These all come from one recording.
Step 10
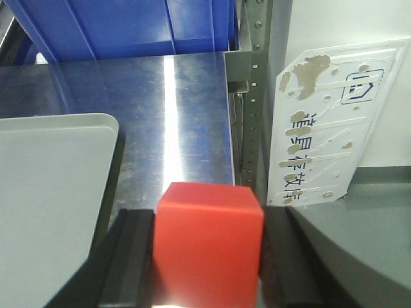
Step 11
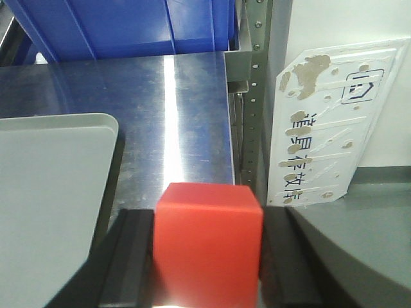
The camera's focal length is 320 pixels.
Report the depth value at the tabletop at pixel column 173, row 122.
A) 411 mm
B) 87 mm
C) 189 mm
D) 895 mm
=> A
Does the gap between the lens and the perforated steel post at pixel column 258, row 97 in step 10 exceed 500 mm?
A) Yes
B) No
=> A
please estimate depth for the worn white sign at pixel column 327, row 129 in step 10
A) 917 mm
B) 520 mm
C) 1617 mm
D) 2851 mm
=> A
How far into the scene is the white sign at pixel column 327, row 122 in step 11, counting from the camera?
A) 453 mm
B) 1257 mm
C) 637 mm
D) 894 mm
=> D
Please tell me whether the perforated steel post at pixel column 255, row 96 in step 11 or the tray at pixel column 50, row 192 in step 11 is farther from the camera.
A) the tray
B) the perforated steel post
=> B
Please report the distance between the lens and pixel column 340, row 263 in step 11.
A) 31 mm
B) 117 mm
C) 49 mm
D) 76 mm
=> D
